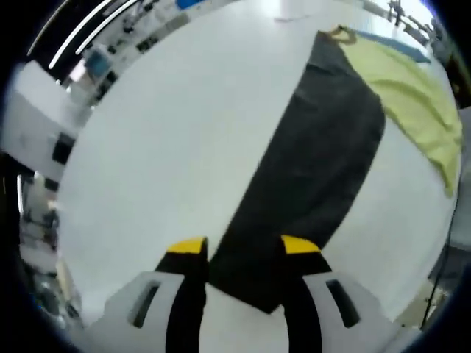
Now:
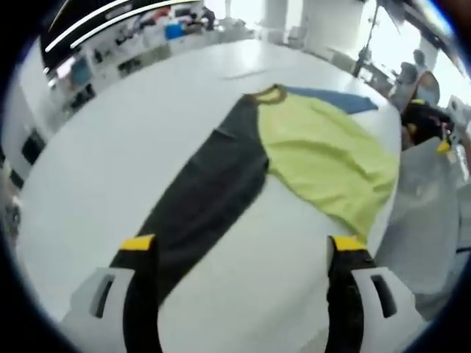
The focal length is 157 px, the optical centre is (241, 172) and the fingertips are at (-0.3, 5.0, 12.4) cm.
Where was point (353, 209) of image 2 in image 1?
[447, 159]
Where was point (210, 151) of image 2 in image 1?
[314, 84]
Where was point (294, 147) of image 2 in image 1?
[392, 88]
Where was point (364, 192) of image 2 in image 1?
[450, 142]
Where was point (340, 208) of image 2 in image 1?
[440, 156]
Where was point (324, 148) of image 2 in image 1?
[413, 93]
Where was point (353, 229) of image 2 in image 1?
[448, 178]
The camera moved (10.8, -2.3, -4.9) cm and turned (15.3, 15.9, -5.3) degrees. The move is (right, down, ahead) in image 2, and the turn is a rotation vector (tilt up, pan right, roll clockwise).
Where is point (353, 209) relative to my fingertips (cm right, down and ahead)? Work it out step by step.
Match in image 1: (447, 159)
Lens distortion: too large to triangulate
Depth by eye ≈ 20.5 cm
Right of the camera ≈ 18.3 cm
Down from the camera ≈ 6.2 cm
From the fingertips = (right, down, depth) - fingertips = (18.3, 6.2, 20.5) - (-0.3, 5.0, 12.4) = (18.6, 1.2, 8.1) cm
Between the fingers? no
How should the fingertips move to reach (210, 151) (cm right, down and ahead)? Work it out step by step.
Match in image 1: (314, 84)
Lens distortion: too large to triangulate
Depth by eye ≈ 27.0 cm
Right of the camera = (x - centre x) * depth / focal length = (210 - 241) * 27.0 / 157 = -5.3 cm
Down from the camera = (y - centre y) * depth / focal length = (151 - 172) * 27.0 / 157 = -3.6 cm
From the fingertips = (right, down, depth) - fingertips = (-5.3, -3.6, 27.0) - (-0.3, 5.0, 12.4) = (-5.0, -8.6, 14.6) cm
Between the fingers? no
